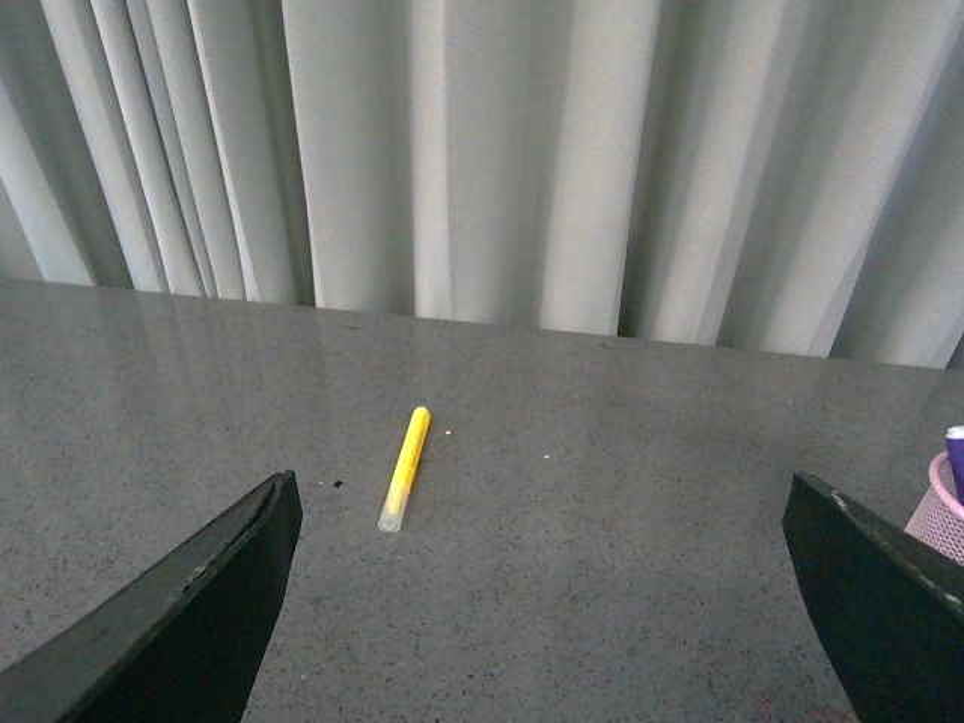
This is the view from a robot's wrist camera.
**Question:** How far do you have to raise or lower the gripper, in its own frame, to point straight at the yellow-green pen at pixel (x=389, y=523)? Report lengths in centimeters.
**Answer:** down 23.1 centimeters

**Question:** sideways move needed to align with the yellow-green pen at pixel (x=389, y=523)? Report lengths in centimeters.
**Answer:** left 7.3 centimeters

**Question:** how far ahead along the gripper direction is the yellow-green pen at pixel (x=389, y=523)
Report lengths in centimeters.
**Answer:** 23.1 centimeters

